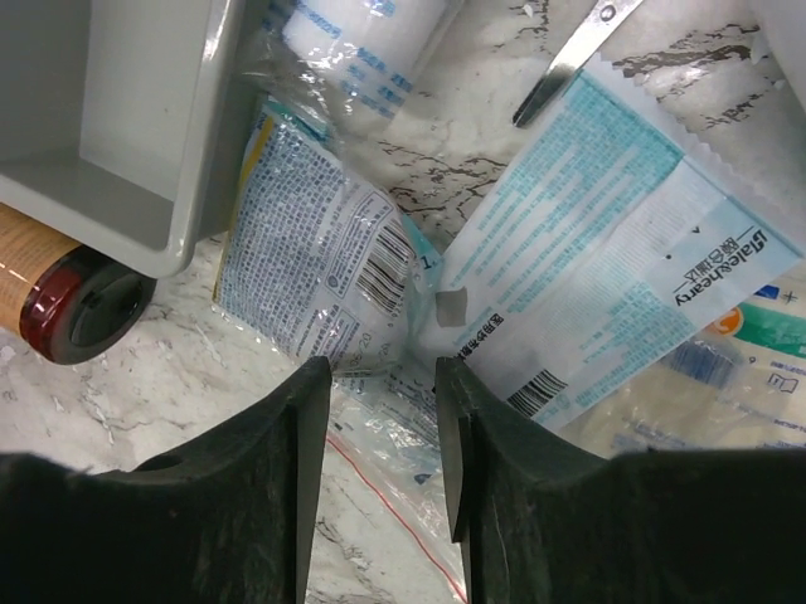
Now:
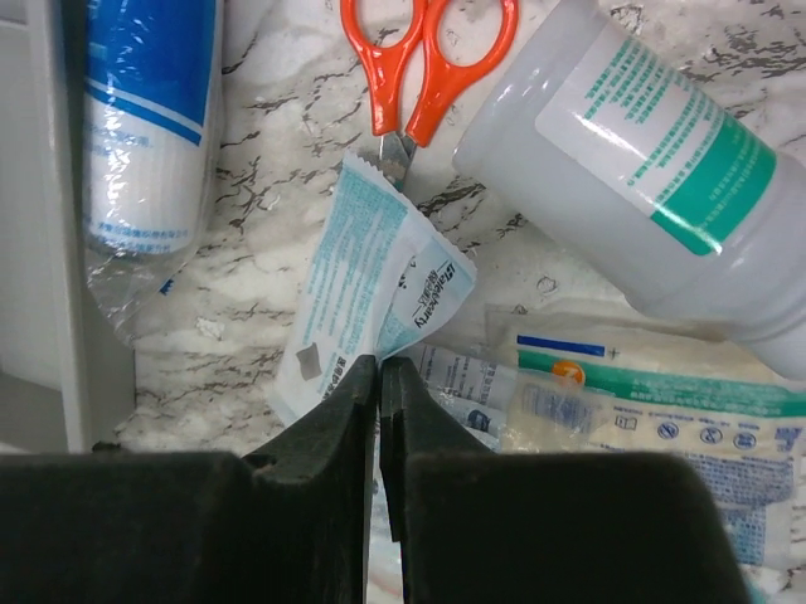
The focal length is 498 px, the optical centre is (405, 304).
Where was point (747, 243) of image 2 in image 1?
out of view
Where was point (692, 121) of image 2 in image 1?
out of view
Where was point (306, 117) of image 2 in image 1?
out of view
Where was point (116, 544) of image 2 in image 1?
on the gripper
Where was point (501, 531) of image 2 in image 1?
on the gripper
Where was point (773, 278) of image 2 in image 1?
out of view
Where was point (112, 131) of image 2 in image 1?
out of view
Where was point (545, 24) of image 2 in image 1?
out of view
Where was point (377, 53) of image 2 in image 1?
out of view
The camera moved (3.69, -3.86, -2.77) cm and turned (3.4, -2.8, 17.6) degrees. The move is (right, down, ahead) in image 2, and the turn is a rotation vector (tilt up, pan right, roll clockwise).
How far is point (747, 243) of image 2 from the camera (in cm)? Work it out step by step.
In image 1: out of view, so can't triangulate
Depth: about 9.6 cm
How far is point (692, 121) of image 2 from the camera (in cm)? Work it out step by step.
In image 1: out of view, so can't triangulate
Depth: about 9.4 cm
